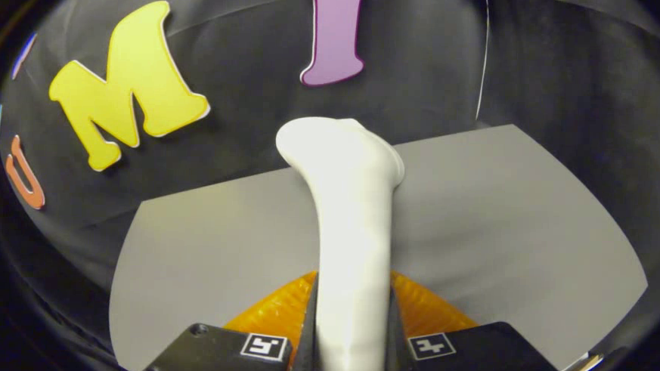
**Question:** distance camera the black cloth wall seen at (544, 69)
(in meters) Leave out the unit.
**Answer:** 0.250

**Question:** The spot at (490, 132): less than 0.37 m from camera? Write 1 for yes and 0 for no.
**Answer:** 1

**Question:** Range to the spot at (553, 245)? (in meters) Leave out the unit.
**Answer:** 0.112

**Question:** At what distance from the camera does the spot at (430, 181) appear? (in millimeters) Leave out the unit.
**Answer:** 189

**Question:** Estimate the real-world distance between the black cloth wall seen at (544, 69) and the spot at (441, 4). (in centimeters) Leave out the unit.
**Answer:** 24.4

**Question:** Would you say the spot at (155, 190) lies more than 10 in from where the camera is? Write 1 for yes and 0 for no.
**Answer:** 1

